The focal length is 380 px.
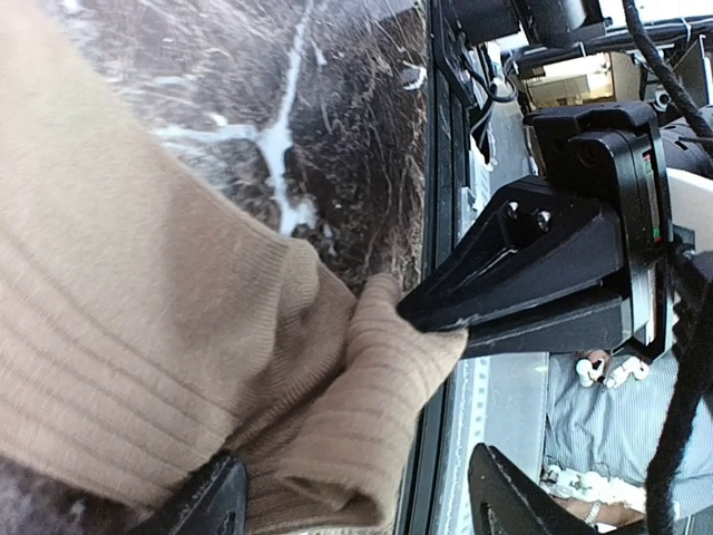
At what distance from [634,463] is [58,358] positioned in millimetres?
1122

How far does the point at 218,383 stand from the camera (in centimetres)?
9.0

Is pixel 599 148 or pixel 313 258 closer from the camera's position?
pixel 599 148

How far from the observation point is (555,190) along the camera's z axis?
4.86 inches

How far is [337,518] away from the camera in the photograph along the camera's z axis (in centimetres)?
8.1

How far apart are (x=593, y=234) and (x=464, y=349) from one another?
2.13 inches

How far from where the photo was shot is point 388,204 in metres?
0.18

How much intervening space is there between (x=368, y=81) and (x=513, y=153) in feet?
1.26

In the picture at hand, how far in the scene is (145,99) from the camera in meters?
0.08

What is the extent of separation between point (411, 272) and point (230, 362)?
12.1 centimetres

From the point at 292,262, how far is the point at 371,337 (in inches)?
1.28

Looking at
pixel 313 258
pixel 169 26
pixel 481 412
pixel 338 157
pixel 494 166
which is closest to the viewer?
pixel 169 26

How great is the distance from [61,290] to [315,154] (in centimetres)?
9.9

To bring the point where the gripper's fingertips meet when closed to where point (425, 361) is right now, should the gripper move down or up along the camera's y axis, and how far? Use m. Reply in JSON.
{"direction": "up", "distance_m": 0.027}

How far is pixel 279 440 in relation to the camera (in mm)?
94

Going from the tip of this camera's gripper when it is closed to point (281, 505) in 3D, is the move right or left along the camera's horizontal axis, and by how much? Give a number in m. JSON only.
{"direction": "left", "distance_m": 0.019}

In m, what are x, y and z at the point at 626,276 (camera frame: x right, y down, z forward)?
(0.086, 0.002, 0.096)

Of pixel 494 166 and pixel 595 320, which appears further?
pixel 494 166

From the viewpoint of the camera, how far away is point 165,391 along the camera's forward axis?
0.08m

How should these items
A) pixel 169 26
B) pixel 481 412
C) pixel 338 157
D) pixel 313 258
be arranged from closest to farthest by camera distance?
pixel 169 26, pixel 313 258, pixel 338 157, pixel 481 412

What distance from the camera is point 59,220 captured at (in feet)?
0.21

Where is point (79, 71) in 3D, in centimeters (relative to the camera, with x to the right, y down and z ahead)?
(-6.3, -4.6, 6.6)

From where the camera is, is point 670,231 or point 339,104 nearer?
point 670,231

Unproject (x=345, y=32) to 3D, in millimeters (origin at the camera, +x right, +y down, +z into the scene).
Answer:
(0, -115, 162)

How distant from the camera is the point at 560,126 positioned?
0.12 metres

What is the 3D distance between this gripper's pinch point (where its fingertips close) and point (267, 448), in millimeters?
24

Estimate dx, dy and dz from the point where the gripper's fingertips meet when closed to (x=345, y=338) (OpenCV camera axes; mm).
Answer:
(-3, -33, 22)
